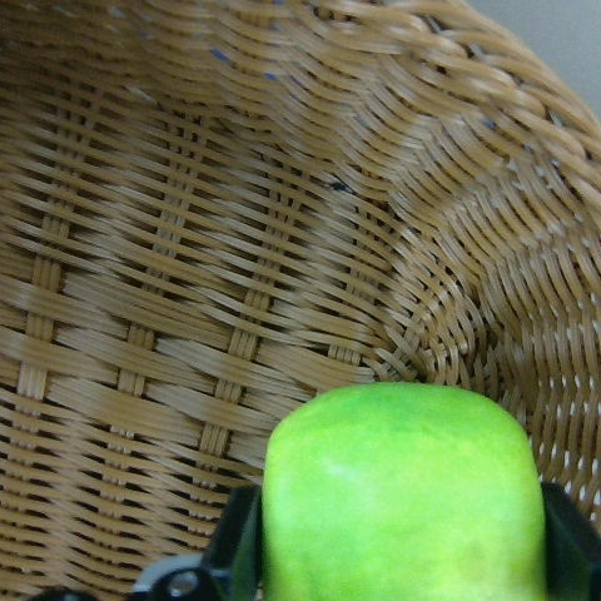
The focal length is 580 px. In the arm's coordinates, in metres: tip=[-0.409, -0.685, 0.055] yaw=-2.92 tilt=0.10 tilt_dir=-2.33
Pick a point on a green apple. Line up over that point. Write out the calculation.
Green apple: at (403, 488)
Where the gripper would land: (396, 514)
Error right in the picture ≈ -0.001 m
Error up in the picture ≈ 0.017 m
Picture right, in the arm's axes = (cos(yaw), sin(yaw)) = (cos(-2.92), sin(-2.92)) = (-0.976, -0.220)
Picture up, in the arm's axes = (-sin(yaw), cos(yaw)) = (0.220, -0.976)
Move = error right · picture right + error up · picture up = -0.001 · (-0.976, -0.220) + 0.017 · (0.220, -0.976) = (0.005, -0.016) m
Goal = tip + move = (-0.409, -0.685) + (0.005, -0.016) = (-0.404, -0.701) m
Length of the move = √(0.005² + (-0.016)²) = 0.017 m
Lined up before the move (within 0.02 m)? 0.017 < 0.02, so yes
